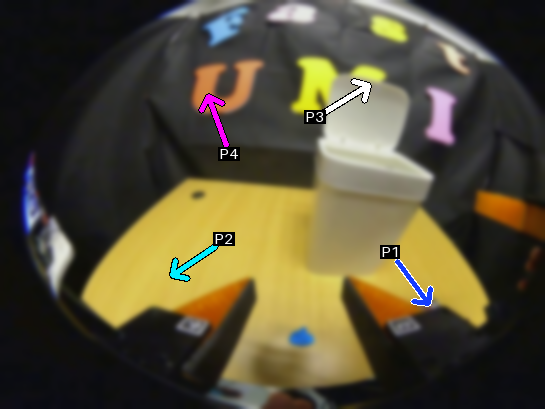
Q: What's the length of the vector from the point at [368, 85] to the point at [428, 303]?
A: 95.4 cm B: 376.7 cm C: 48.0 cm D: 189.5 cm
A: C: 48.0 cm
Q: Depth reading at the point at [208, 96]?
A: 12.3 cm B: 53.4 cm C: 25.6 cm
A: B: 53.4 cm
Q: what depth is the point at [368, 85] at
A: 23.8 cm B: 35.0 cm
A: A: 23.8 cm
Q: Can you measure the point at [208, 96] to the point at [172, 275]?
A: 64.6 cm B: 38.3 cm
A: A: 64.6 cm
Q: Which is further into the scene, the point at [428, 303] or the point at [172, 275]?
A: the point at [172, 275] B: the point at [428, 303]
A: A: the point at [172, 275]
